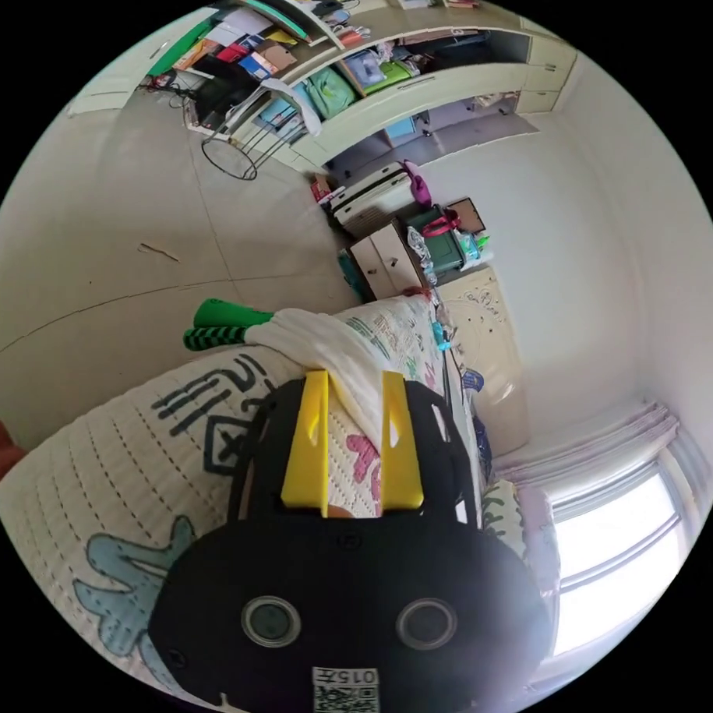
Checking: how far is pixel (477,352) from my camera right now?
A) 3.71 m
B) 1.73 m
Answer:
A
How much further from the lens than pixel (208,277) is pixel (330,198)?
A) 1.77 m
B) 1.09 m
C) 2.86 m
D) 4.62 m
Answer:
A
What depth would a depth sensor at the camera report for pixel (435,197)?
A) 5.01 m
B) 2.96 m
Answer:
B
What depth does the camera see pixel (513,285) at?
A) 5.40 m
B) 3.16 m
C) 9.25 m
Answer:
B
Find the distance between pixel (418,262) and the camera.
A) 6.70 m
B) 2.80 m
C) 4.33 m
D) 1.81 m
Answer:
B
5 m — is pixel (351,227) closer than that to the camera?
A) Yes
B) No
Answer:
A
